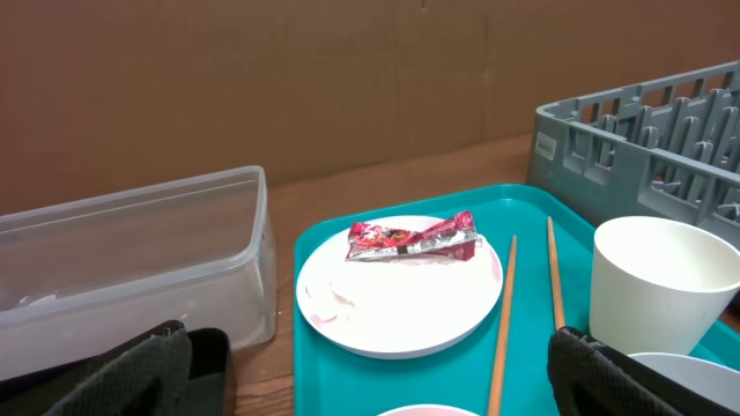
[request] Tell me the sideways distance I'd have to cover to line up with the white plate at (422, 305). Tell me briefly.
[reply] I'd say 4.5 cm to the right.
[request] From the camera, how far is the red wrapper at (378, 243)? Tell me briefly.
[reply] Close to 38.4 cm.
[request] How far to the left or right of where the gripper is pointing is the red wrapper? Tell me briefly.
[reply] My estimate is 0.8 cm to the right.
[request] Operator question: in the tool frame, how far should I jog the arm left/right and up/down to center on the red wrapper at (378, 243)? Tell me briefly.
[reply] Go 0.8 cm to the right and 12.8 cm down.
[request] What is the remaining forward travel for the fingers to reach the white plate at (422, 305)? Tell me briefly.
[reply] Roughly 18.9 cm.
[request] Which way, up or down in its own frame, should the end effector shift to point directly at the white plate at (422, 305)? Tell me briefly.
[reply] It's down in the gripper's frame.
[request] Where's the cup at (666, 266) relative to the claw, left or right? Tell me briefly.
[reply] Right.
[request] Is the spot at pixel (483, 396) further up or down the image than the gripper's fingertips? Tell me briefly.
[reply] The spot at pixel (483, 396) is further down in the image.
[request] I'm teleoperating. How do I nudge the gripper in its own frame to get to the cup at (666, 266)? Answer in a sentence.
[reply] You'd move 20.0 cm to the right, 7.3 cm down and 13.9 cm forward.
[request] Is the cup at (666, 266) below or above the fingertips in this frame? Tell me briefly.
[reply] The cup at (666, 266) appears above the fingertips in the frame.
